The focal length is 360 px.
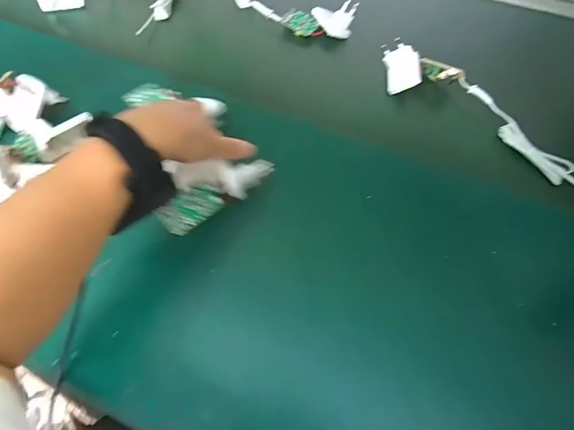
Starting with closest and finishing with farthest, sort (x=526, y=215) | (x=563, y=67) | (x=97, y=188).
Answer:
(x=97, y=188) < (x=526, y=215) < (x=563, y=67)

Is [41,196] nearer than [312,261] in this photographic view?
Yes

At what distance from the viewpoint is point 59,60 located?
27.68 inches

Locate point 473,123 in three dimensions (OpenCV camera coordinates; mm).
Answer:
(231, -115, 464)

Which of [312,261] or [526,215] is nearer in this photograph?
[526,215]

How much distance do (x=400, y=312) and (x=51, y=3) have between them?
0.664 m

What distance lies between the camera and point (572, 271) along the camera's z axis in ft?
1.287

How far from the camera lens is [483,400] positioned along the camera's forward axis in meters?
0.408

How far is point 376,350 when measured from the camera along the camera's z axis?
18.72 inches

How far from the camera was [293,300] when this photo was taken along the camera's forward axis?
513 millimetres

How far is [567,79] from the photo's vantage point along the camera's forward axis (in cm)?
68.7

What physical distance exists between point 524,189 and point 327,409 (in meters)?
0.353

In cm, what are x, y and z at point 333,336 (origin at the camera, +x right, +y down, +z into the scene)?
(5.9, 15.9, 49.6)

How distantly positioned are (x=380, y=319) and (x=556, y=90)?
0.587 metres

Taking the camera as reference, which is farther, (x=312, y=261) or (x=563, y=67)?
(x=563, y=67)

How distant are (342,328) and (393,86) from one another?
0.324 meters

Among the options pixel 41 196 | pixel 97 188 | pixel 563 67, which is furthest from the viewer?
pixel 563 67

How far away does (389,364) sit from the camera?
0.467 metres

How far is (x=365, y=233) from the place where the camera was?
0.490 metres

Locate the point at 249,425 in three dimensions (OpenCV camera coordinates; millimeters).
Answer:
(-50, 266, 477)

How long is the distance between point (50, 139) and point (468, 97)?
492mm

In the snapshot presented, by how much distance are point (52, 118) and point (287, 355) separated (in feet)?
1.402

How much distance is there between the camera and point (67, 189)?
0.704 ft
